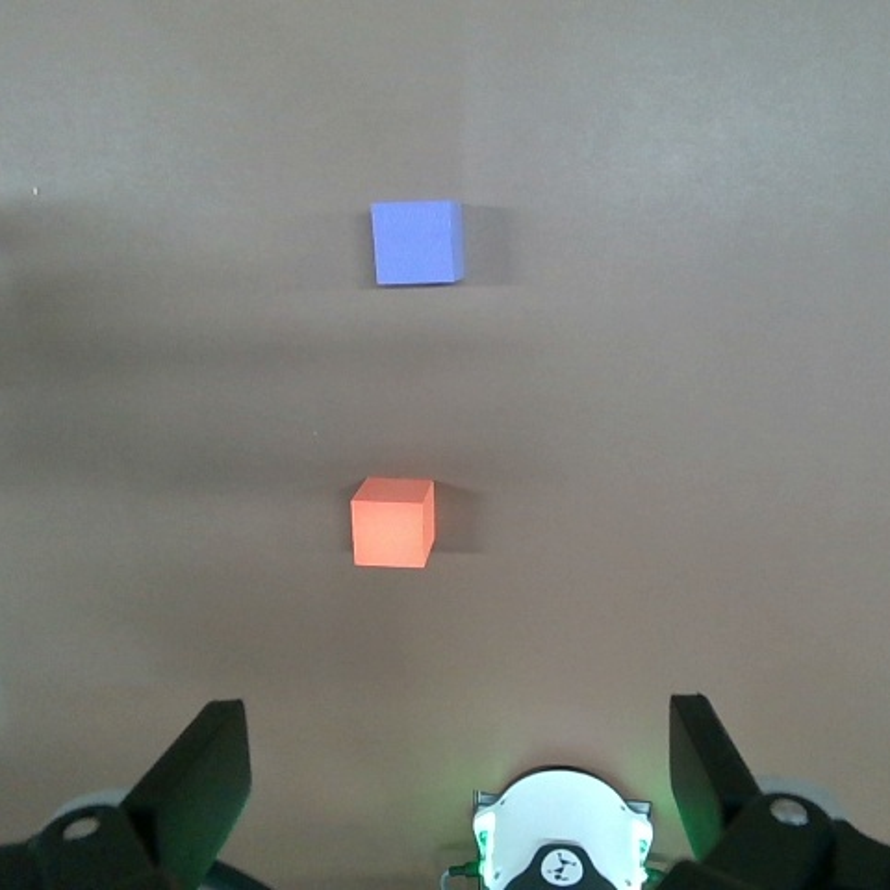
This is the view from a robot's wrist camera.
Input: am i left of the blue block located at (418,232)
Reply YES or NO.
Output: NO
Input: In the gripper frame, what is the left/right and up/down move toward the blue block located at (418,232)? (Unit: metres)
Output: left 0.052; up 0.176
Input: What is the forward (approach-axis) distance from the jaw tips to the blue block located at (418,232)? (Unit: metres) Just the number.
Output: 0.394
